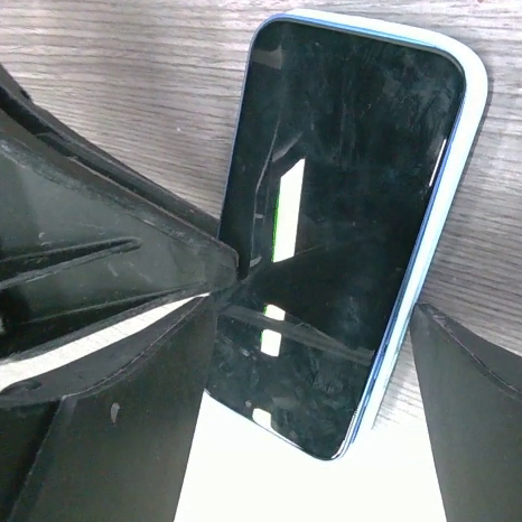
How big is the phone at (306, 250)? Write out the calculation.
True span: about 14.9 cm
Opposite edges: (248, 416), (387, 22)
Span in the image = sqrt((387 - 248)^2 + (416 - 22)^2) = 418 px
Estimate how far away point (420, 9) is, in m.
0.13
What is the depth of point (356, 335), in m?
0.15
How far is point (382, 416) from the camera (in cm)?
16.9
